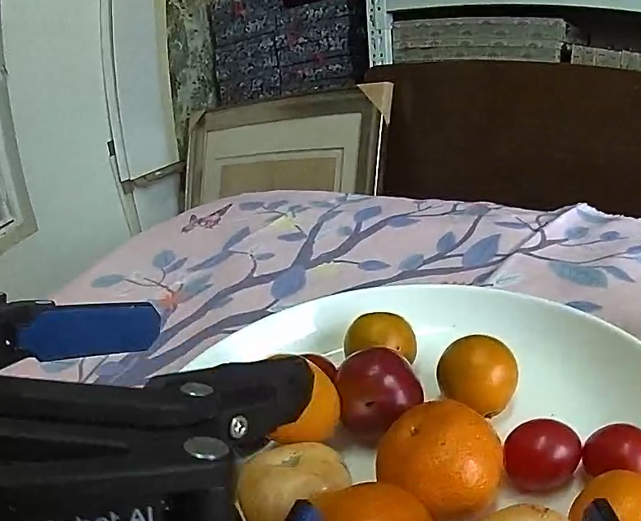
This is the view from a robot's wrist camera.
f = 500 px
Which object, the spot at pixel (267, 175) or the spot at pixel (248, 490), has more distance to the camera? The spot at pixel (267, 175) lies farther out.
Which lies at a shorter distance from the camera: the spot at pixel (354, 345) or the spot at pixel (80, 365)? The spot at pixel (354, 345) is closer to the camera.
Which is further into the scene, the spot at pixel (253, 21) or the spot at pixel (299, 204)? The spot at pixel (253, 21) is more distant.
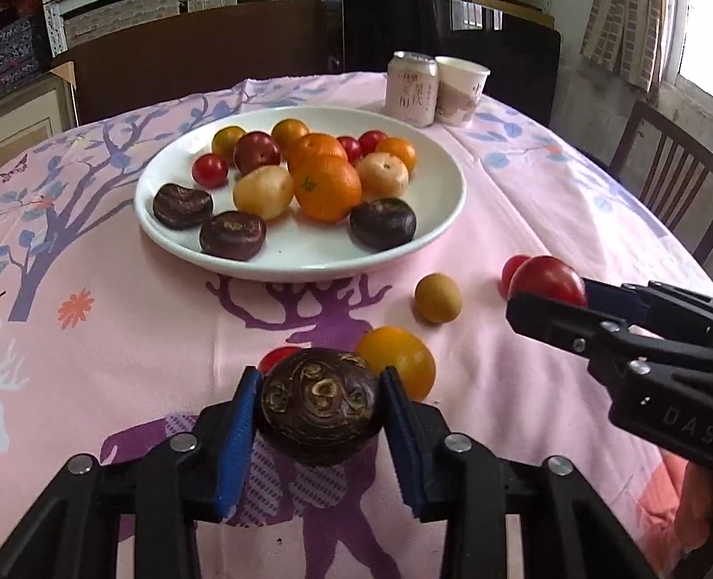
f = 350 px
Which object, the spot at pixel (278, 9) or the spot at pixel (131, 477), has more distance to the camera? The spot at pixel (278, 9) lies farther out.
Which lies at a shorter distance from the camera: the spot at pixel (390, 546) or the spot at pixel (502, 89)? The spot at pixel (390, 546) is closer to the camera.
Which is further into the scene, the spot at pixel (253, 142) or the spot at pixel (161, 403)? The spot at pixel (253, 142) is more distant.
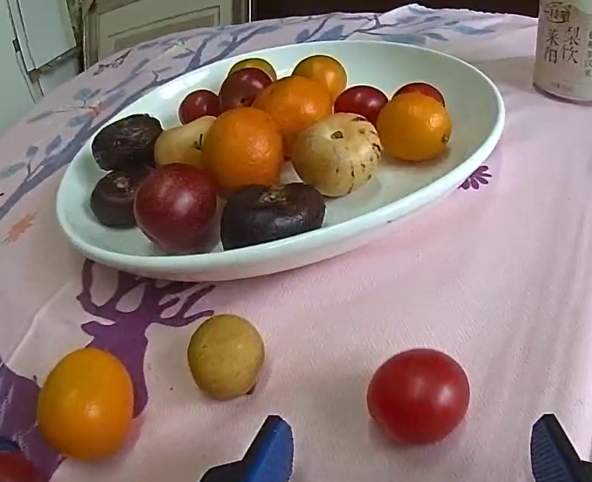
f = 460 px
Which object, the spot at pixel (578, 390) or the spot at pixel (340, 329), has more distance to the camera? The spot at pixel (340, 329) lies farther out.
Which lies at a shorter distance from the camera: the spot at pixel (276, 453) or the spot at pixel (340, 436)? The spot at pixel (276, 453) is closer to the camera.
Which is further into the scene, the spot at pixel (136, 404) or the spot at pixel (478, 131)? The spot at pixel (478, 131) is more distant.
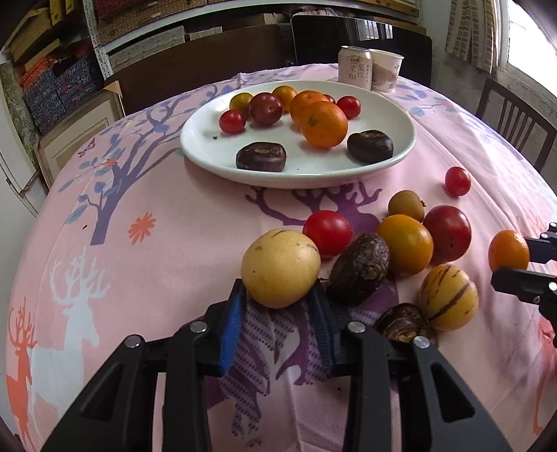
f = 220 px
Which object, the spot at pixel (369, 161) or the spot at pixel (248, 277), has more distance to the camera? The spot at pixel (369, 161) lies farther out.
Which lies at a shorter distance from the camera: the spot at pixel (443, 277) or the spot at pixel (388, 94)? The spot at pixel (443, 277) is closer to the camera.
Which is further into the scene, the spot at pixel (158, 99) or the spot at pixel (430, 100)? The spot at pixel (158, 99) is more distant.
